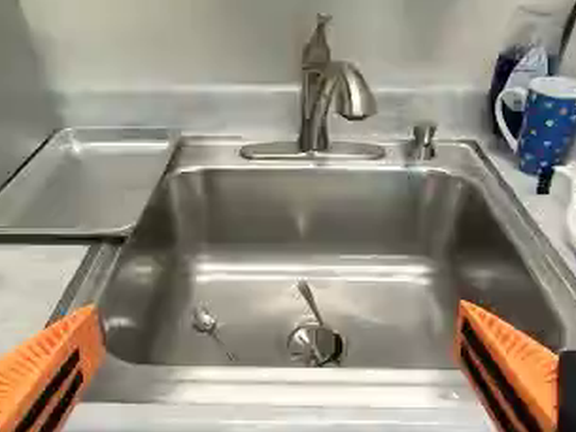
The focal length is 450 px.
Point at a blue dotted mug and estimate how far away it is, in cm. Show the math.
Location: (556, 100)
Edges: (533, 79), (566, 155)
Apparent size = sqrt((566 - 533)**2 + (155 - 79)**2) = 83 px
Real size ~ 12.5 cm
Distance = focal length * real size / apparent size = 450 * 12.5 / 83 = 67.8 cm
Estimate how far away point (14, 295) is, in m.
0.523
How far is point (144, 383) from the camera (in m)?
0.432
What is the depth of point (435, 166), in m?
0.733
